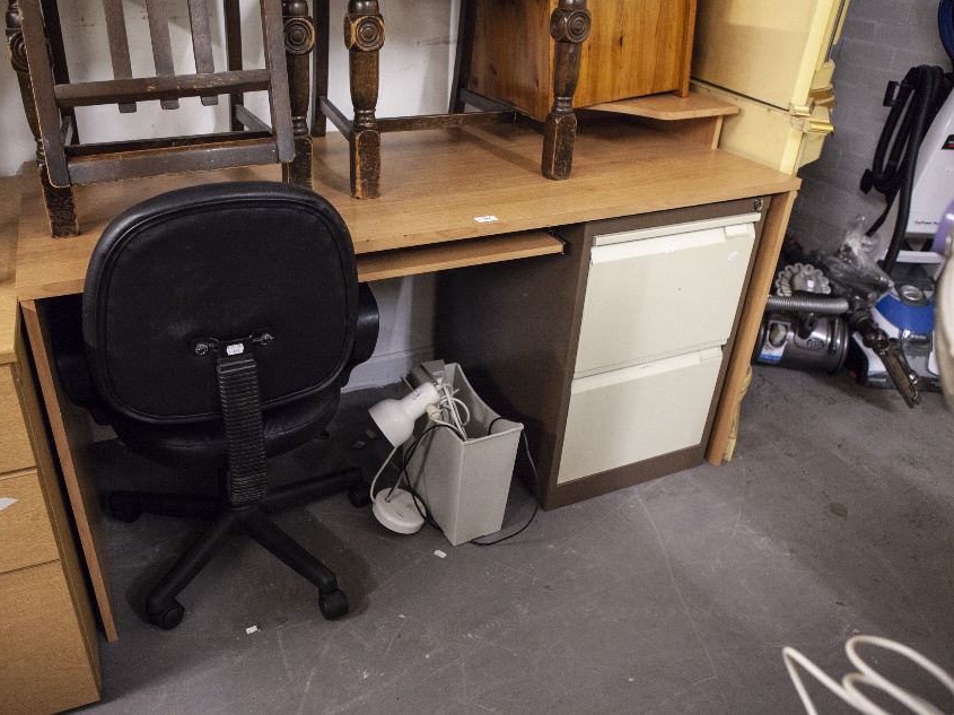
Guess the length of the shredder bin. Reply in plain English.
It's 0.37 m long.
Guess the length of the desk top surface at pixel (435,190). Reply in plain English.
It's 1.54 m long.
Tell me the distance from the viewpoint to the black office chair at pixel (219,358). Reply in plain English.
1.68 m from the camera.
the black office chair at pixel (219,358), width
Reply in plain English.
0.52 m wide.
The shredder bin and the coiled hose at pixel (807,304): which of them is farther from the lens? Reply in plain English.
The coiled hose is further away.
